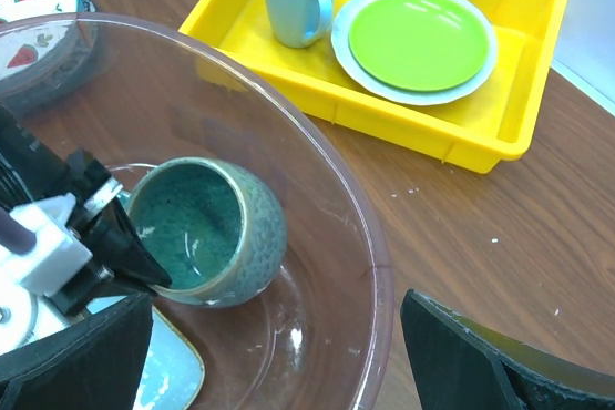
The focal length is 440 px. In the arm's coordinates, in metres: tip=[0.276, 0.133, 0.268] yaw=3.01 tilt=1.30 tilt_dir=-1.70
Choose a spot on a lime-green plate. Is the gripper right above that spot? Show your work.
Lime-green plate: at (417, 40)
Where the gripper would land: (280, 388)
Gap right in the picture ≈ 0.151 m
Gap up in the picture ≈ 0.366 m
Picture right, in the arm's axes = (cos(yaw), sin(yaw)) = (cos(3.01), sin(3.01)) = (-0.991, 0.131)
Picture up, in the arm's axes = (-sin(yaw), cos(yaw)) = (-0.131, -0.991)
Move = gap right * picture right + gap up * picture up = 0.151 * (-0.991, 0.131) + 0.366 * (-0.131, -0.991) = (-0.198, -0.343) m
Goal = tip + move = (0.276, 0.133) + (-0.198, -0.343) = (0.078, -0.210) m
Length of the move = sqrt((-0.198)^2 + (-0.343)^2) = 0.396 m
Lined up (within 0.02 m)? 0.396 >= 0.02, so no
